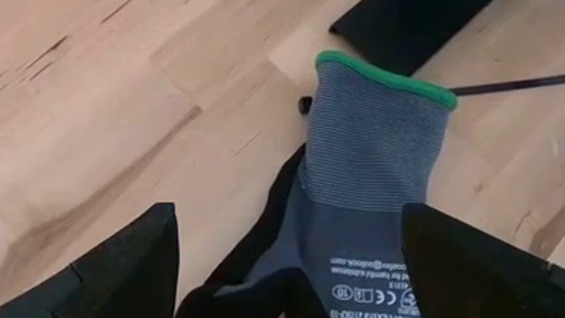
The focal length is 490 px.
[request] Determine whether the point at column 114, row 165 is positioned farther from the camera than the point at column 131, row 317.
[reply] Yes
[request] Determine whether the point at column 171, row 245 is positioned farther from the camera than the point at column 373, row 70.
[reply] No
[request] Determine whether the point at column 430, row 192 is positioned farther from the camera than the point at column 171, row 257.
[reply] Yes
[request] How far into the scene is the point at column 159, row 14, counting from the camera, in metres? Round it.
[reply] 0.27 meters, roughly.
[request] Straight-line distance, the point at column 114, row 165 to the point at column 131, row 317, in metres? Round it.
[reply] 0.18 meters
